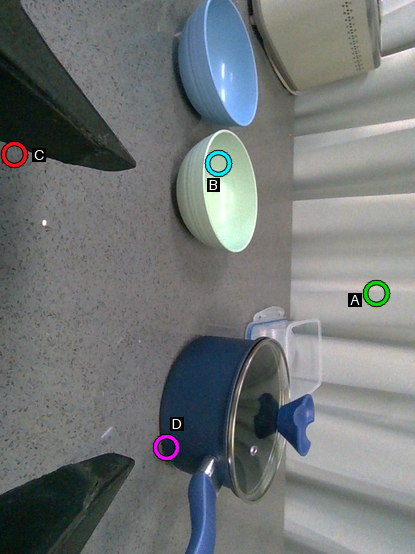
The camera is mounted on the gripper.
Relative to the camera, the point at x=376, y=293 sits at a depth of 26.2 inches.
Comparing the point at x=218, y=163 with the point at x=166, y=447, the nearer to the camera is the point at x=166, y=447.
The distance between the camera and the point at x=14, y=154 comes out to 9.1 inches.
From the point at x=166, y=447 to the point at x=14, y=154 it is 12.3 inches.
